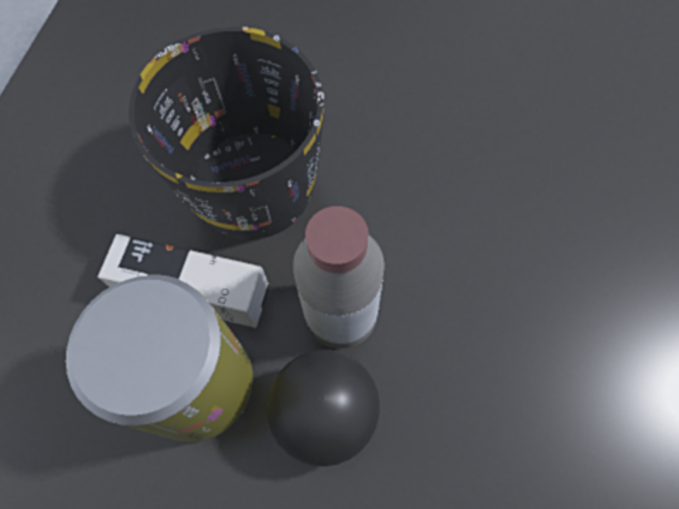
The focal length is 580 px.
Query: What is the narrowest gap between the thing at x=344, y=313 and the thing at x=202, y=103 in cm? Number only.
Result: 4
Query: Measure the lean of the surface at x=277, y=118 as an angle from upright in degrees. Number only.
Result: 9
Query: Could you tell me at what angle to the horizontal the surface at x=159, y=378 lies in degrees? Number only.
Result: 0
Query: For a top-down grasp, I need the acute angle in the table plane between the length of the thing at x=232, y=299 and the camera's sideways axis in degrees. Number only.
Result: 14
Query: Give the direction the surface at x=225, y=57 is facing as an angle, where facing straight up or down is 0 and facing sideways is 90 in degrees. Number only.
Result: 85
